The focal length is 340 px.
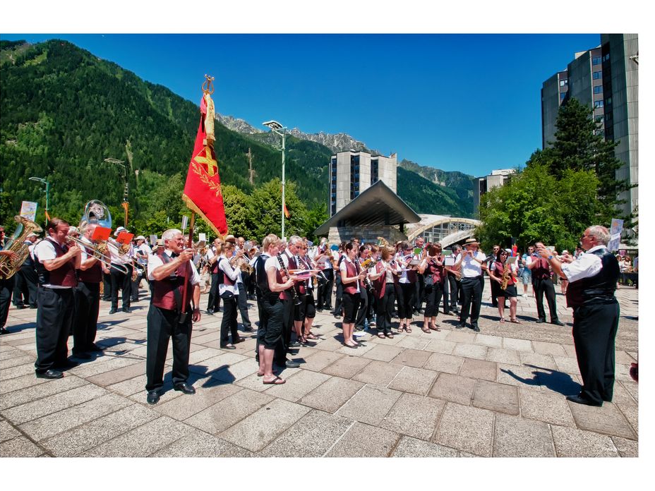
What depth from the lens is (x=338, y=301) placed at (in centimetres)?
983

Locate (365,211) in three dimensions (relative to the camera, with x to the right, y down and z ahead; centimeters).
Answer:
(397, -363, 3587)

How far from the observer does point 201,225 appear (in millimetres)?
43617

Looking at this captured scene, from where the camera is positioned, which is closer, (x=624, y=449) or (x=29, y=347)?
(x=624, y=449)

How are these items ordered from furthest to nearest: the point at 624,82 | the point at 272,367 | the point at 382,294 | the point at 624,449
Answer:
the point at 624,82
the point at 382,294
the point at 272,367
the point at 624,449

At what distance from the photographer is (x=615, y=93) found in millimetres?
45055

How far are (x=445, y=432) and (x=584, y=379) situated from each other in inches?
81.2

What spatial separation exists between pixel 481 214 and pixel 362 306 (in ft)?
108

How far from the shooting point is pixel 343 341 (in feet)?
21.9

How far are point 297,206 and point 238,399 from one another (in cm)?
4296

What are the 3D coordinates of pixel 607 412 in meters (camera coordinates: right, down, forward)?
(3.09, 1.84, 3.81)

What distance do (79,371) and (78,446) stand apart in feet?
7.18

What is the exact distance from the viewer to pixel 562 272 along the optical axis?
398cm

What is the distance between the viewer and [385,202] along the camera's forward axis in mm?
34067

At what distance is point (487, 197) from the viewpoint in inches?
1382

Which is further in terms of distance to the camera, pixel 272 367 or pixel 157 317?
pixel 272 367

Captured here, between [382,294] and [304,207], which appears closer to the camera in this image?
[382,294]

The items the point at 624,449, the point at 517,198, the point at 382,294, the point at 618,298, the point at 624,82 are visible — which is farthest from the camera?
the point at 624,82

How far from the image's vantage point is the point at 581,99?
56.4m

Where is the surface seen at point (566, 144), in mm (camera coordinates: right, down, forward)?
(24962, -10527, 35973)

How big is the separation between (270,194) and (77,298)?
41291mm

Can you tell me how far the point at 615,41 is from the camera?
45276mm

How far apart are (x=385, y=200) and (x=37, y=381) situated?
31635 mm
